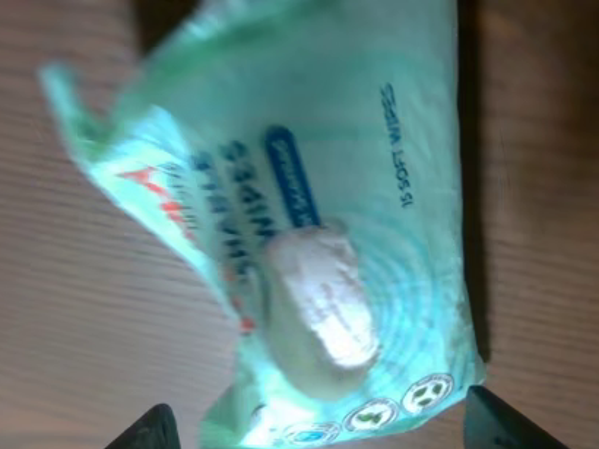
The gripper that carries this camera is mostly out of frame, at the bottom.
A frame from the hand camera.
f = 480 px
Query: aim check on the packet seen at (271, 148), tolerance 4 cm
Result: No
